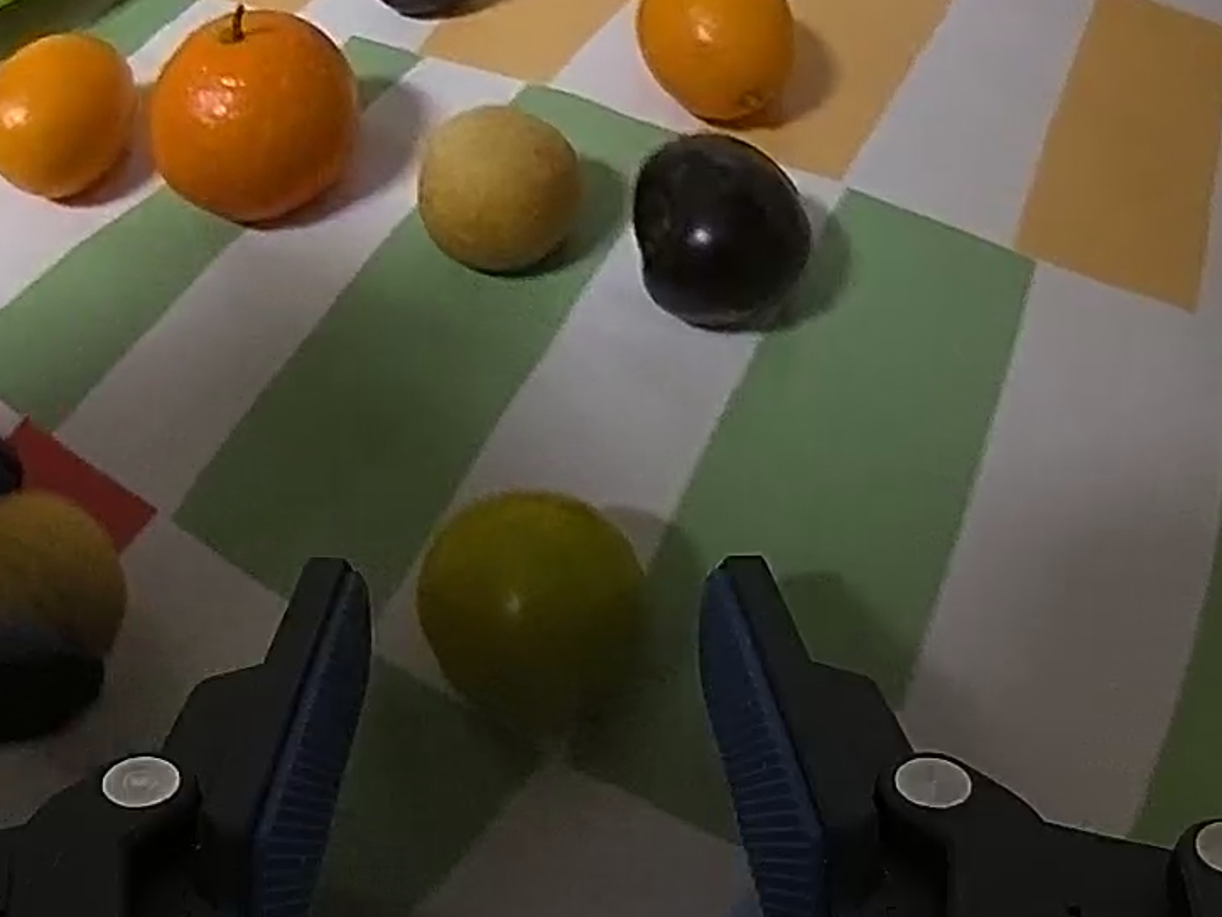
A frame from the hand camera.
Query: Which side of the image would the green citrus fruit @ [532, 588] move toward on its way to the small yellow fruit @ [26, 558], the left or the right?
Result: left
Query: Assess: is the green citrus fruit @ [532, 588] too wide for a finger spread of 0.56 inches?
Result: yes
